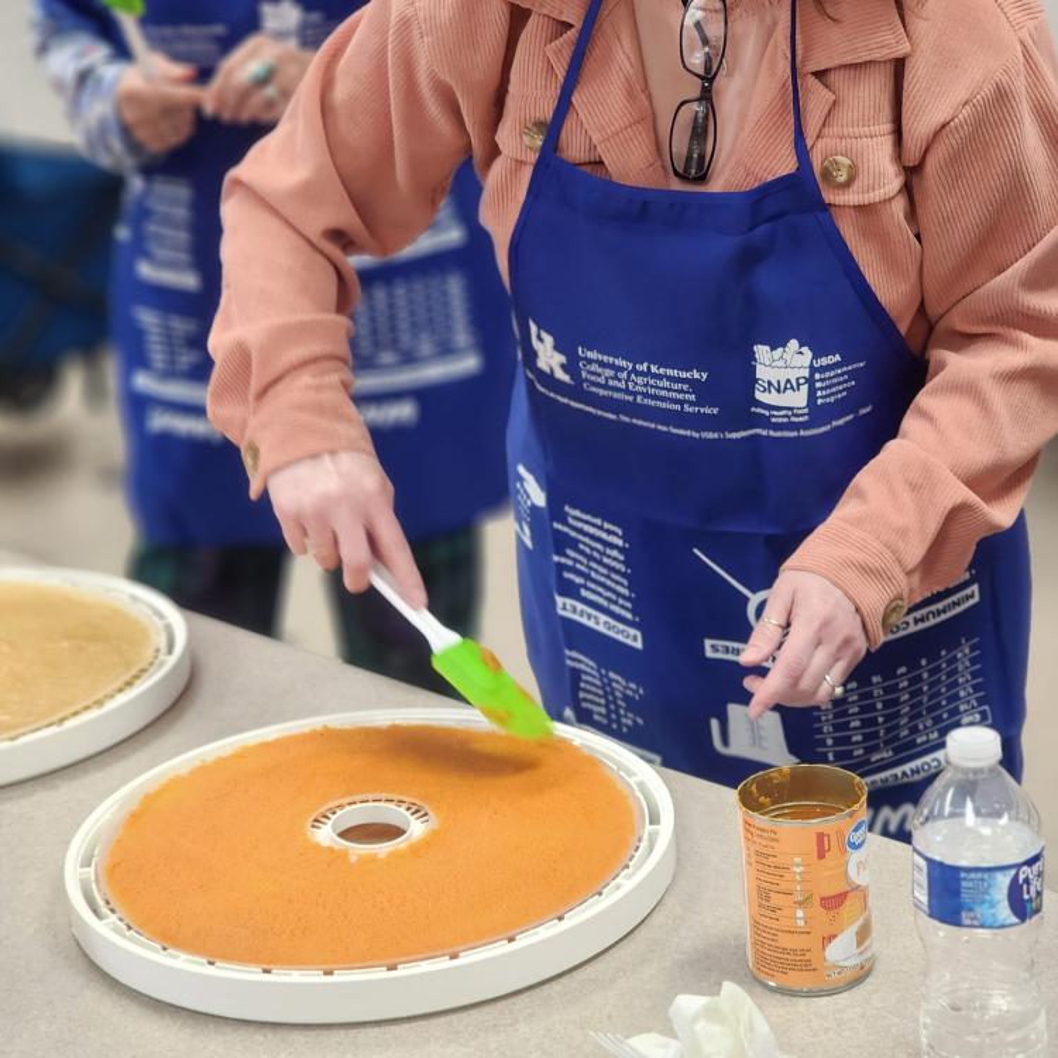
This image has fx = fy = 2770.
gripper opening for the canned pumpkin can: 0.07 metres
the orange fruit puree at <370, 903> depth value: 1.57 metres
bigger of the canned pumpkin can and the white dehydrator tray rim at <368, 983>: the white dehydrator tray rim
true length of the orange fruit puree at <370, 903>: 0.31 metres
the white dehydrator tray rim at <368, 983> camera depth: 1.50 metres
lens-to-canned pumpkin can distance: 1.48 metres
